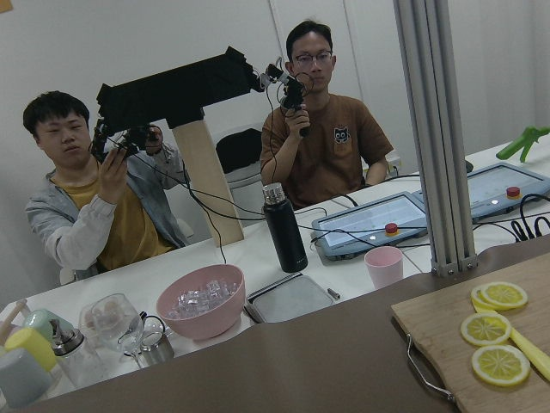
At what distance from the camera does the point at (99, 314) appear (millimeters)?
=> 694 mm.
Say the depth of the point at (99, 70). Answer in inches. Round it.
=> 87 in.
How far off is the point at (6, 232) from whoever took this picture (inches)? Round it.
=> 94 in.
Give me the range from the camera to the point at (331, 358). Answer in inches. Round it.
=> 23 in.
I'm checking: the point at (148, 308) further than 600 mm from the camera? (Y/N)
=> Y.
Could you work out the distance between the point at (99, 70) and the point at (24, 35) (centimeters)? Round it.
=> 39 cm.
